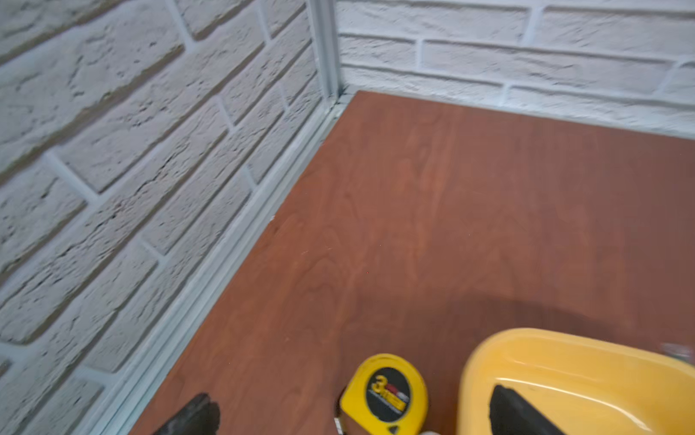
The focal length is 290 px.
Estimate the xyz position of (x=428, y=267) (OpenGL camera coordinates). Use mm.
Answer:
(84, -49, -294)

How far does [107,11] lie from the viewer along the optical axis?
0.228 metres

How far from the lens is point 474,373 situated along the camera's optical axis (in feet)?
0.607

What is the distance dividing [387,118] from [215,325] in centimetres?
35.4

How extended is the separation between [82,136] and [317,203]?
8.63 inches

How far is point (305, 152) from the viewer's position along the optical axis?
0.443 m

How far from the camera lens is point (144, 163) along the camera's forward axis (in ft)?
0.907

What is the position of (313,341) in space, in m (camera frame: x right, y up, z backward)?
(-0.031, -0.108, -0.264)

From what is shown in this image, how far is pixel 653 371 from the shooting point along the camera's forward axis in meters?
0.168

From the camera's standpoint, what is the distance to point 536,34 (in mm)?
390

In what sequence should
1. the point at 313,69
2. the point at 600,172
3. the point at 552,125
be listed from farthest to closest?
1. the point at 313,69
2. the point at 552,125
3. the point at 600,172

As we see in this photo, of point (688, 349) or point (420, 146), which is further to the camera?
point (420, 146)

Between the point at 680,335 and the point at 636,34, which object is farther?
the point at 636,34

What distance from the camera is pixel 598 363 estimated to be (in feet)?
0.604

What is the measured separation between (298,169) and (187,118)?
0.505 feet

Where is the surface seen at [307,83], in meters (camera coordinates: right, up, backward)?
(-0.064, 0.204, -0.484)

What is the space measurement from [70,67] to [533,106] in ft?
1.776

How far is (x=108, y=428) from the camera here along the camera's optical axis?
27.2 centimetres

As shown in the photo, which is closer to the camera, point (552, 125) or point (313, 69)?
point (552, 125)

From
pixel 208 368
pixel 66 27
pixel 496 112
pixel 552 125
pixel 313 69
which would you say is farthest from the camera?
pixel 313 69

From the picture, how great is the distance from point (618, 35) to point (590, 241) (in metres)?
0.260

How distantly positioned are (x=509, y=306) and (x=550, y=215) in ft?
0.408

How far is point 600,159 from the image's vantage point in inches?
13.94
